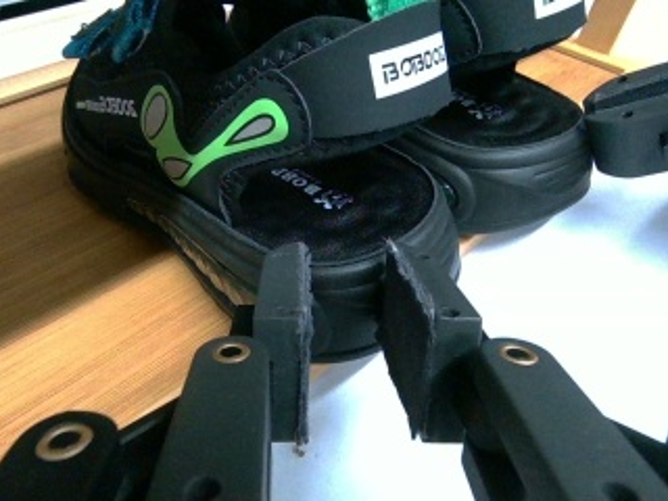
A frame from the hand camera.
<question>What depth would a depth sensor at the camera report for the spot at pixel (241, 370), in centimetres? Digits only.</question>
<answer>6.2</answer>
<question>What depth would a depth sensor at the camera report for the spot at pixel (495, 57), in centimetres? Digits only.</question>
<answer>13.4</answer>
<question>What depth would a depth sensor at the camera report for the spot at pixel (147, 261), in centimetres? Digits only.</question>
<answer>15.4</answer>
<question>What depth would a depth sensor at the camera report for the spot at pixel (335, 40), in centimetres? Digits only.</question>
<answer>9.2</answer>
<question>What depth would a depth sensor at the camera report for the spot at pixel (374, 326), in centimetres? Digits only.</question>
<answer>9.8</answer>
